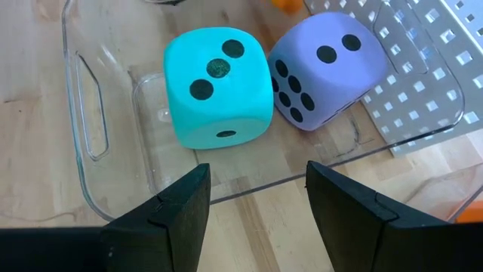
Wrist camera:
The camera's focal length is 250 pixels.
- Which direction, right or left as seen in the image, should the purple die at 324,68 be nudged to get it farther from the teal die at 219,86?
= right
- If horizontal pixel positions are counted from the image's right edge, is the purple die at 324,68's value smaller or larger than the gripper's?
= smaller
